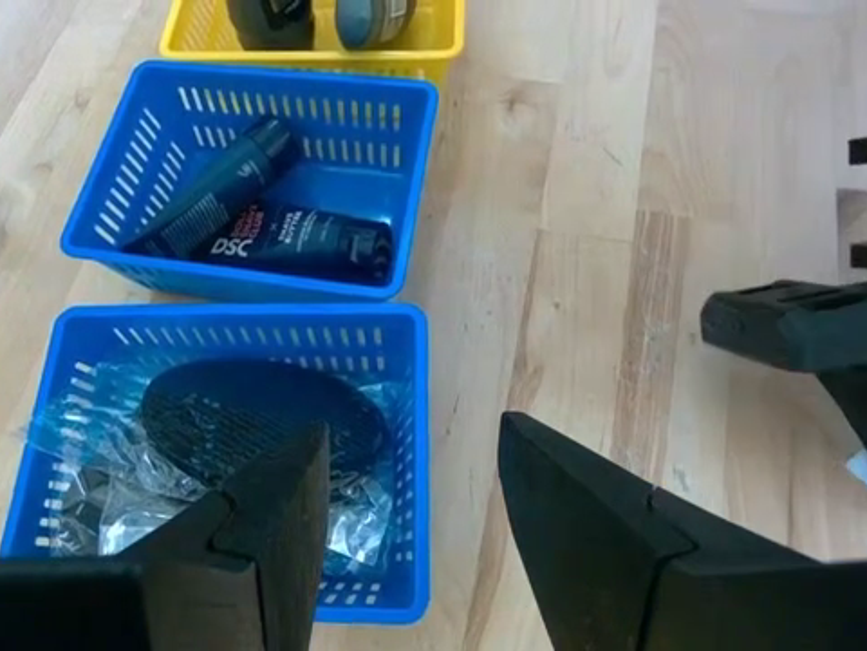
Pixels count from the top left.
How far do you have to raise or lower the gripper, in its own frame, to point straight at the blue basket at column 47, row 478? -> 7.2 centimetres down
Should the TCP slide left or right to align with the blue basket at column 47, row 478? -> left
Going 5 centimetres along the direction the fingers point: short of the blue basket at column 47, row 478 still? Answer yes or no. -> yes
